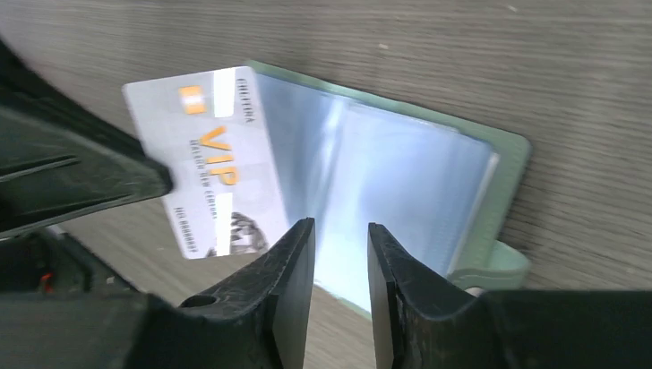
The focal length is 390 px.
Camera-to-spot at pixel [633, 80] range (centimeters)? In this image, the depth of the spot at pixel [633, 80] is roughly 12.2 centimetres.
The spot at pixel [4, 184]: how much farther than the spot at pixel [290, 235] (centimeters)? The front-to-back separation from the spot at pixel [290, 235] back to the spot at pixel [4, 184] is 4.3 centimetres.
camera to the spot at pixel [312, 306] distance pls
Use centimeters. From the viewpoint of this photo, the spot at pixel [312, 306] is 21.6 centimetres away.
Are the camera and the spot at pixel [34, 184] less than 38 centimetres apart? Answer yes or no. Yes.
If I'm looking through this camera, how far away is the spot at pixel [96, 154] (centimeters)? The distance from the camera to the spot at pixel [96, 154] is 16.3 centimetres.
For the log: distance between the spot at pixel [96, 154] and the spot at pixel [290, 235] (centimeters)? The distance from the spot at pixel [96, 154] to the spot at pixel [290, 235] is 9.6 centimetres.
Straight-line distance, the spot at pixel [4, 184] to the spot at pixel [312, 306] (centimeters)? In the real scene, the spot at pixel [4, 184] and the spot at pixel [312, 306] are separated by 15.2 centimetres, point to point.
